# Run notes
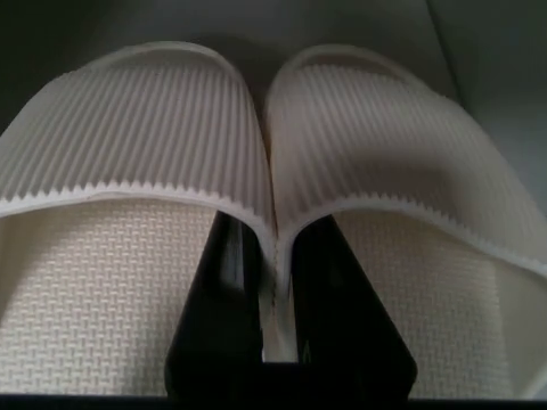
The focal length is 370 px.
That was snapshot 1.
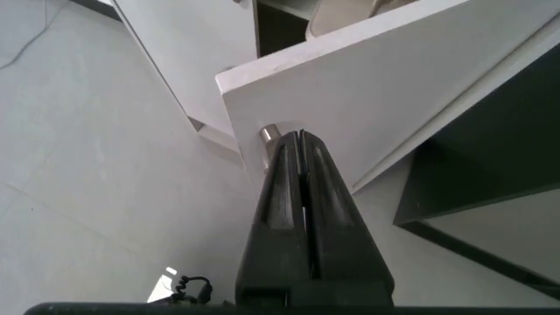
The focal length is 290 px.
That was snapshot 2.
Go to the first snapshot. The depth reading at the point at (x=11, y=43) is 26.3 cm.
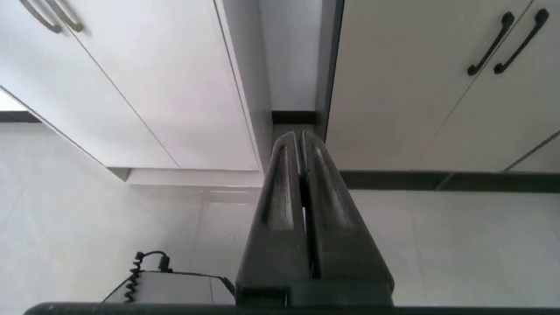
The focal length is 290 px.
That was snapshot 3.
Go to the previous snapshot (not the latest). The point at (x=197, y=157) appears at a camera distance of 97.1 cm.
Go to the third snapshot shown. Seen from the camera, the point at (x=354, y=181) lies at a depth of 104.7 cm.
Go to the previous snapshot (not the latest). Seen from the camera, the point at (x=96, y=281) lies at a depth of 86.2 cm.
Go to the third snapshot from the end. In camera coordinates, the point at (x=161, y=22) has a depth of 28.6 cm.
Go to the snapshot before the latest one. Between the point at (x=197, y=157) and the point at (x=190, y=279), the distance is 38.2 cm.
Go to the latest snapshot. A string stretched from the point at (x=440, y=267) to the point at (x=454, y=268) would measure 4.5 cm.
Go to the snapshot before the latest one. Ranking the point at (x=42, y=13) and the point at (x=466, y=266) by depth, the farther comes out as the point at (x=42, y=13).
